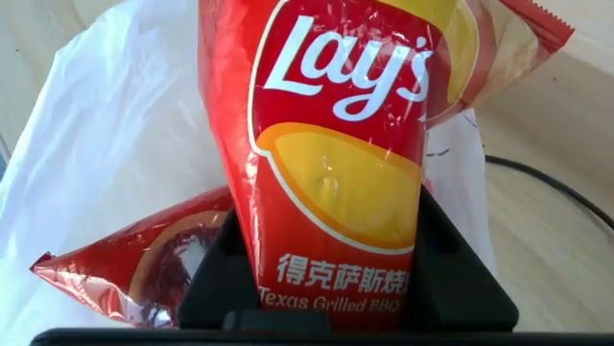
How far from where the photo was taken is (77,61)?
17.5 cm

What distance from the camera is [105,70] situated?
0.184 m

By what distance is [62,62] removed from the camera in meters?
0.171

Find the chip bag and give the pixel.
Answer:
(326, 144)
